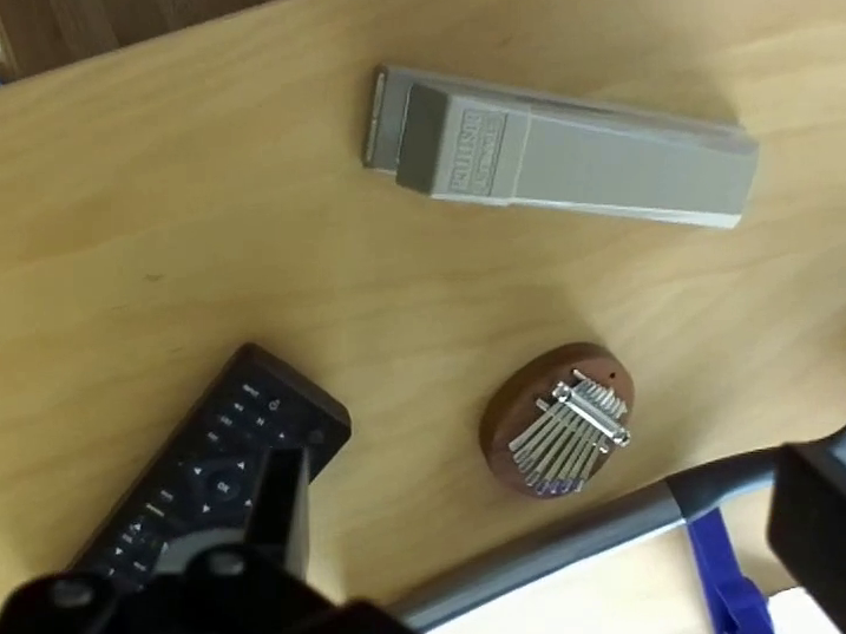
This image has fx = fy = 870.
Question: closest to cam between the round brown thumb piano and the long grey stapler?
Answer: The long grey stapler

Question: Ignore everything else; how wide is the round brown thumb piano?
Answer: 6.9 centimetres

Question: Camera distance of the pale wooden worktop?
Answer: 32.5 centimetres

